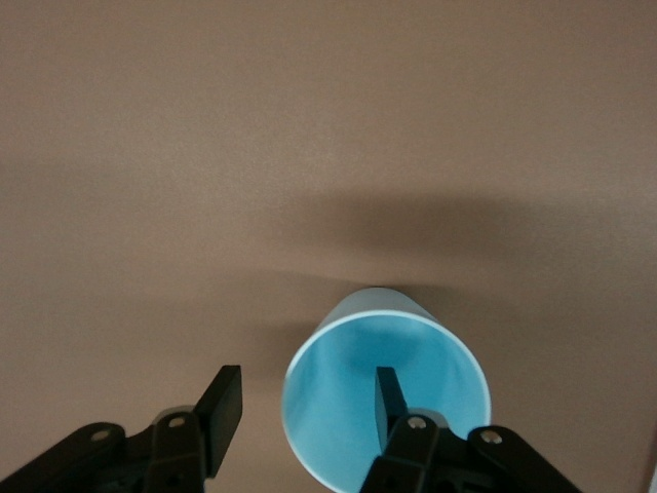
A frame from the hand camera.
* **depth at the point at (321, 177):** 219 mm
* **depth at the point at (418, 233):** 220 mm
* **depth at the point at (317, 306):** 229 mm
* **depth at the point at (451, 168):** 214 mm
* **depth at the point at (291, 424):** 157 mm
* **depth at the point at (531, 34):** 202 mm
